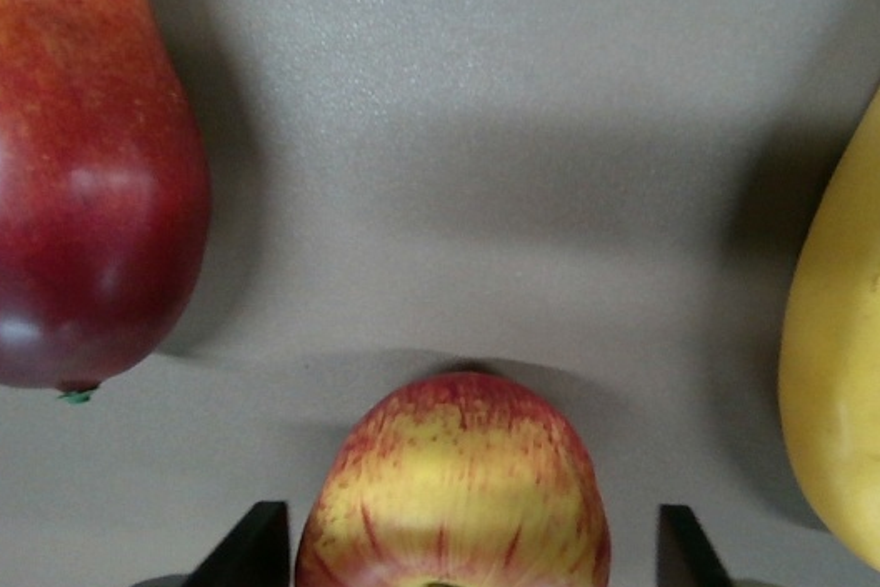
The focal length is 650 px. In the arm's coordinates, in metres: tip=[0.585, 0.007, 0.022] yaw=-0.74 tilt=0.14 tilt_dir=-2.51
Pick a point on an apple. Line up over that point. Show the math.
Apple: at (452, 539)
Where the gripper would land: (473, 541)
Gap right in the image ≈ 0.000 m
Gap up in the image ≈ 0.024 m
Image right, in the arm's axes = (cos(yaw), sin(yaw)) = (cos(-0.74), sin(-0.74)) = (0.738, -0.674)
Image up, in the arm's axes = (-sin(yaw), cos(yaw)) = (0.674, 0.738)
Move = gap right × image right + gap up × image up = 0.000 × (0.738, -0.674) + 0.024 × (0.674, 0.738) = (0.016, 0.018) m
Goal = tip + move = (0.585, 0.007) + (0.016, 0.018) = (0.601, 0.025) m
Length of the move = √(0.016² + 0.018²) = 0.024 m
Lined up to begin with (within 0.02 m)? 0.024 ≥ 0.02, so no
